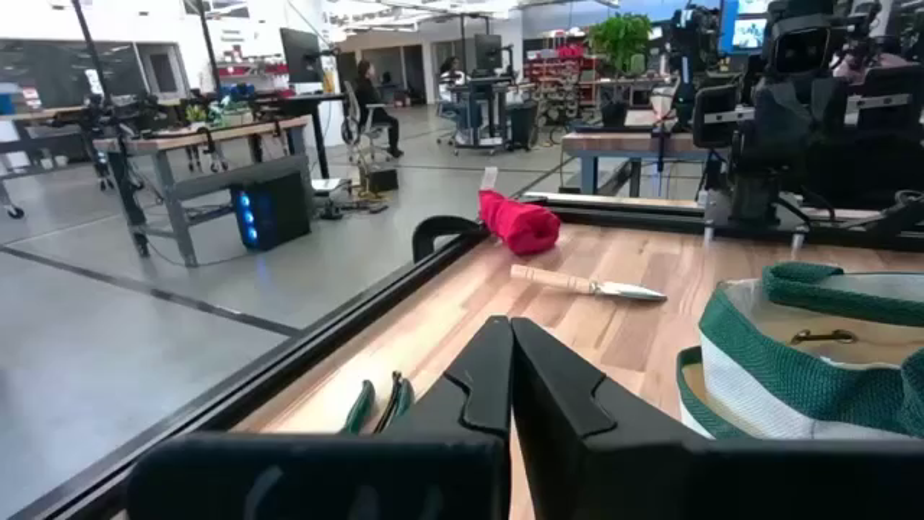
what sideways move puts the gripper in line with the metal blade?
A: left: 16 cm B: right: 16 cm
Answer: B
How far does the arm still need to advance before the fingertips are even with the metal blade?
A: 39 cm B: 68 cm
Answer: A
